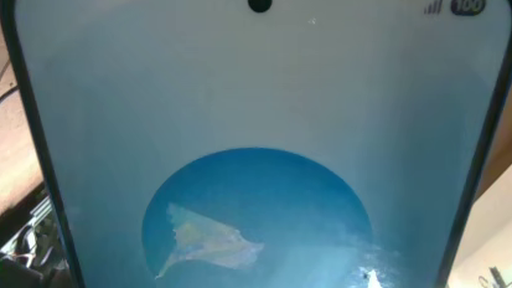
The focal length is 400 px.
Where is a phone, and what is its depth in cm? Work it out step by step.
Location: (263, 93)
Edge pixels: (43, 175), (477, 179)
Apparent size = sqrt((477 - 43)**2 + (179 - 175)**2) = 434 px
Physical size ~ 7.7 cm
Distance from the camera = focal length * physical size / apparent size = 400 * 7.7 / 434 = 7.1 cm
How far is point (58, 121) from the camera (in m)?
0.067
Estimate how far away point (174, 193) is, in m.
0.073
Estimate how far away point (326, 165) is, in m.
0.070
